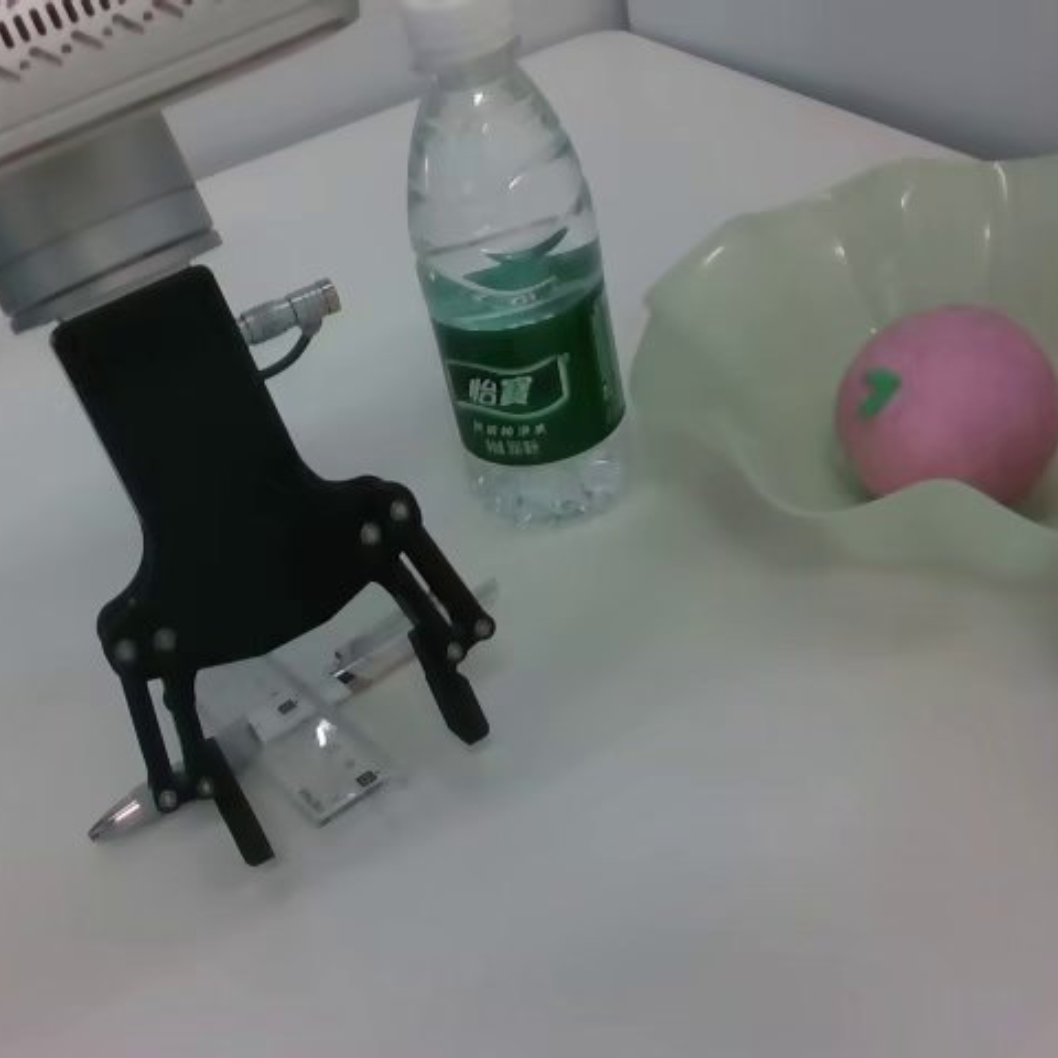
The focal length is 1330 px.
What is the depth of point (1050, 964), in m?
0.30
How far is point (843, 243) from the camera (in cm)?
49.4
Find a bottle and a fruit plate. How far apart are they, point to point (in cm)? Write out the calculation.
Bottle: at (503, 225), depth ≈ 40.4 cm
Fruit plate: at (763, 318), depth ≈ 48.3 cm
Difference across the image ≈ 10.0 cm
Depth difference = 48.3 - 40.4 = 7.9 cm
Straight-line distance = sqrt(difference across the image^2 + depth difference^2) = sqrt(10.0^2 + 7.9^2) = 12.7 cm
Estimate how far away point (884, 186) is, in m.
0.49
